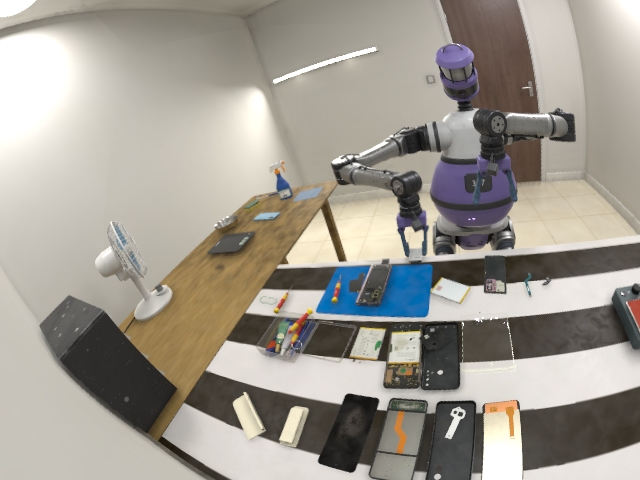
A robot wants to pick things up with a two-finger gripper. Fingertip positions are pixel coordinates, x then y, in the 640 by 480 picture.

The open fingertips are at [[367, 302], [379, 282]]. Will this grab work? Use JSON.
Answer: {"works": false, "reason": "too_narrow"}

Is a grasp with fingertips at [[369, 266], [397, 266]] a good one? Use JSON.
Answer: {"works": false, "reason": "slips"}

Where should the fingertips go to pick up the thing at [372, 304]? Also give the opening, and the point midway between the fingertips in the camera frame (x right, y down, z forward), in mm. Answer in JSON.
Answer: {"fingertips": [[360, 285], [391, 286]], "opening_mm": 89, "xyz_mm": [153, 127, 741]}

